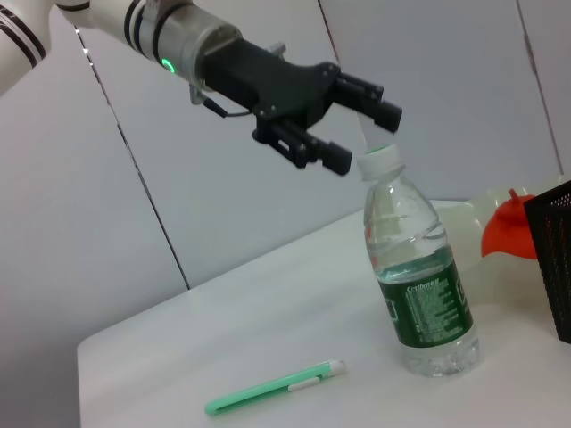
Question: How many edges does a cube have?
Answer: Twelve edges

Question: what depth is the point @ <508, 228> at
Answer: Approximately 508 millimetres

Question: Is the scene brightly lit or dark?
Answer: The scene is fairly bright, with pale surfaces that are easy to see.

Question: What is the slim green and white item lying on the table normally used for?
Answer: It looks like a pen, which is normally used for writing.

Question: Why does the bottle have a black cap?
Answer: The bottle's cap is actually white, not black.

